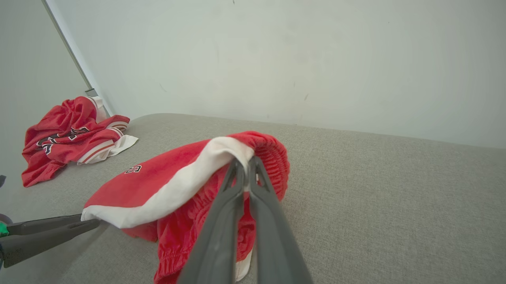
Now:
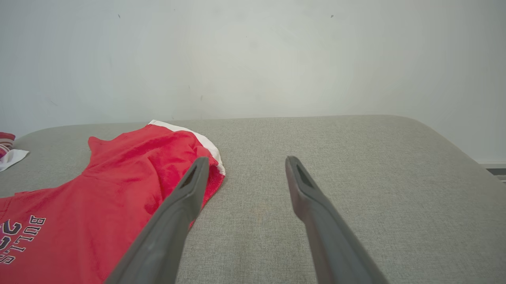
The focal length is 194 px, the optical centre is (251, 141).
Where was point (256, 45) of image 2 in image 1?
[400, 33]
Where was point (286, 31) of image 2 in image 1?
[455, 14]
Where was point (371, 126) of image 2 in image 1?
out of view
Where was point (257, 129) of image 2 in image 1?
[403, 160]
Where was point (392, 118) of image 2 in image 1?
out of view
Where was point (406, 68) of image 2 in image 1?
out of view
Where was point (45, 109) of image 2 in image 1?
[157, 93]
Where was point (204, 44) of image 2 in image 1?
[324, 32]
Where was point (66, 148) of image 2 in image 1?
[170, 142]
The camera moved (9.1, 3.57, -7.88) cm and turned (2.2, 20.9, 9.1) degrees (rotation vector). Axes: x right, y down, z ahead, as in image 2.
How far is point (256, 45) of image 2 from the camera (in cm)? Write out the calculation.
Same point in image 1: (400, 33)
Lens distortion: too large to triangulate
Depth ~ 52.1 cm
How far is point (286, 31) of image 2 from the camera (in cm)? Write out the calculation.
Same point in image 1: (455, 14)
Lens distortion: too large to triangulate
Depth ~ 49.6 cm
